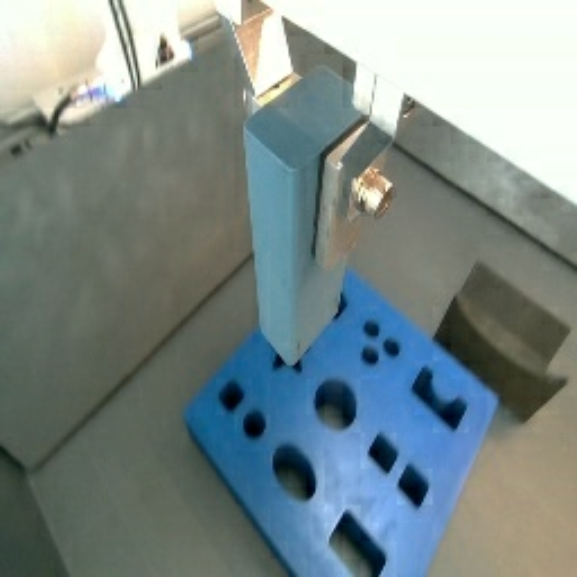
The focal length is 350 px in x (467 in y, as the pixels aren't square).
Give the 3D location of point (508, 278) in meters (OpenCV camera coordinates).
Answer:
(0.324, -0.014, 0.501)

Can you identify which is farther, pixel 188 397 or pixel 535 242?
pixel 535 242

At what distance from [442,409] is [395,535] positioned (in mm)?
119

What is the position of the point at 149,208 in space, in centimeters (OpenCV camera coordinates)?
(-15.7, -7.4, 41.8)

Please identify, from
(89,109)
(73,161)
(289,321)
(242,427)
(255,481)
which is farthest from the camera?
(89,109)

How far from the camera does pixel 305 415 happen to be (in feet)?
1.142

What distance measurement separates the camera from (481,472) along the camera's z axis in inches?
14.72

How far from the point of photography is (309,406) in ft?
1.158

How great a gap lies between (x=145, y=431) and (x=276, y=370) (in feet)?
0.509

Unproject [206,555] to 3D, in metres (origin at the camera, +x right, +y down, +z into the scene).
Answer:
(-0.072, 0.189, 0.334)

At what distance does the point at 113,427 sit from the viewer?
0.390 m

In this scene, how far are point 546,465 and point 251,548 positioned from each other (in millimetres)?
321

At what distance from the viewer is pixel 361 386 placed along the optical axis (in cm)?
36.4

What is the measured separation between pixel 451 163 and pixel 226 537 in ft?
1.787

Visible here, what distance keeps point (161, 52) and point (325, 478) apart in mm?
518

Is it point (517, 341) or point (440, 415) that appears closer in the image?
point (440, 415)

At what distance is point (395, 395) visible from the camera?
36.0 centimetres

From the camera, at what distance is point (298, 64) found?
51.9 cm

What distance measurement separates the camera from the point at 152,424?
39.2cm

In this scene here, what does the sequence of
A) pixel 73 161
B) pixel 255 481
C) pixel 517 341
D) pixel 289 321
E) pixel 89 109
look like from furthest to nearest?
pixel 89 109 → pixel 517 341 → pixel 73 161 → pixel 255 481 → pixel 289 321

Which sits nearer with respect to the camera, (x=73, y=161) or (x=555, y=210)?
(x=73, y=161)

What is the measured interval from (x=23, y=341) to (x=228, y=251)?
245 millimetres

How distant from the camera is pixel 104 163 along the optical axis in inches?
15.26
